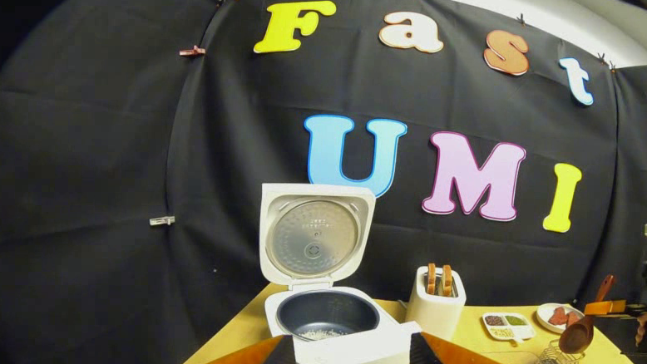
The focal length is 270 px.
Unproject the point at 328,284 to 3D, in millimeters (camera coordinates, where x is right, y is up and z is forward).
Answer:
(9, -269, 576)

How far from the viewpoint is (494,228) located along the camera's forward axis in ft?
2.506

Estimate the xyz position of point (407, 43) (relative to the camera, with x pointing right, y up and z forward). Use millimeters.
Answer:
(283, 589, 823)

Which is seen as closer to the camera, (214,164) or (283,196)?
(283,196)

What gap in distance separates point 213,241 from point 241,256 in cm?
12.9

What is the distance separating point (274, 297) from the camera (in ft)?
1.681

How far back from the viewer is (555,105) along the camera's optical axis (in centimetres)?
70.7

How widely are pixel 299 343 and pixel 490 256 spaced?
0.772 meters

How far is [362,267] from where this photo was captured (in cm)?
84.5

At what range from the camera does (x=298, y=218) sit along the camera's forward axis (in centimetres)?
51.9

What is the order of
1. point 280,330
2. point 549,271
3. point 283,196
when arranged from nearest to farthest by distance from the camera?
1. point 280,330
2. point 283,196
3. point 549,271

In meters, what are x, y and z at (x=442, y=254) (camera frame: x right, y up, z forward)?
(0.401, -0.270, 0.798)

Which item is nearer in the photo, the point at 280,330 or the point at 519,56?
the point at 280,330

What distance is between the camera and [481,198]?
2.589 ft

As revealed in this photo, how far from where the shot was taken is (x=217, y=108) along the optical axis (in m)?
0.910

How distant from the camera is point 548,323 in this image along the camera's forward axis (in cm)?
46.6

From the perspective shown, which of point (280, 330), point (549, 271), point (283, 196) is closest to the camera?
point (280, 330)

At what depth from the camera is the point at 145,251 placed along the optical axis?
77.5cm

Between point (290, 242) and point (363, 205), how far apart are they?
6.87 inches

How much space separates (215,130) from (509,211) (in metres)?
1.102

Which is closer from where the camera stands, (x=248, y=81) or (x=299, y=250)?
(x=299, y=250)

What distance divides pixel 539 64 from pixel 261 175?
1.204 meters

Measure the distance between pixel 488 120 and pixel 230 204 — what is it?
0.967 m
